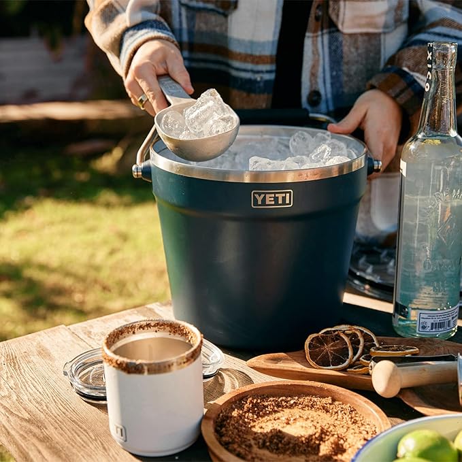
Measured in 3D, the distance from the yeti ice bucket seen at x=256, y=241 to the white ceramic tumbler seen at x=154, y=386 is 0.23 m.
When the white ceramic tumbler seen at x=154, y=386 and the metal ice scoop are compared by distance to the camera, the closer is the white ceramic tumbler.
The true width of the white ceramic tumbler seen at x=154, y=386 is 0.09 m.
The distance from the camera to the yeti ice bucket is 1.14 m.
